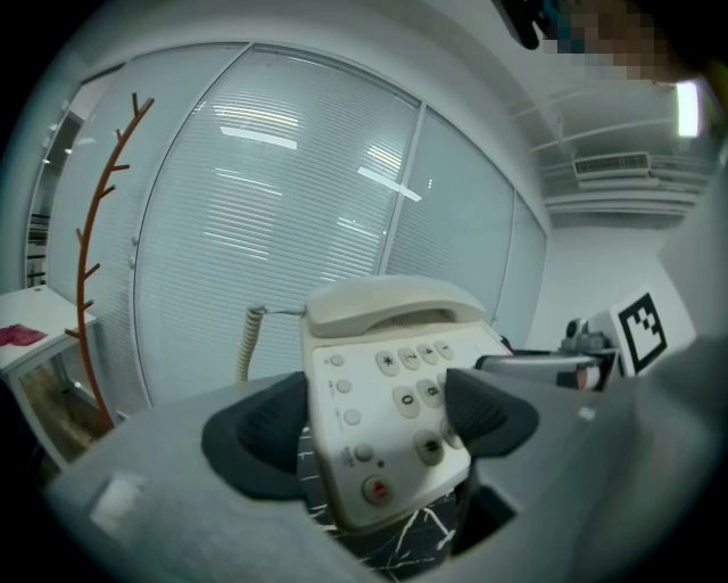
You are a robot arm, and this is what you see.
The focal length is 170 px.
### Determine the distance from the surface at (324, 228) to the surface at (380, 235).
28.6 centimeters.

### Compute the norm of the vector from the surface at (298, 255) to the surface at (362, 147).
66.7 centimeters.

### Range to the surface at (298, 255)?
73.7 centimeters.

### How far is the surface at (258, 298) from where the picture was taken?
69.8 centimeters.

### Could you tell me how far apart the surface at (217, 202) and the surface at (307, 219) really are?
42.6 centimeters.

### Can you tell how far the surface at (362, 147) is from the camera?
75.7 centimeters.

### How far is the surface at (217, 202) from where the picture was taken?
56.5 centimeters.

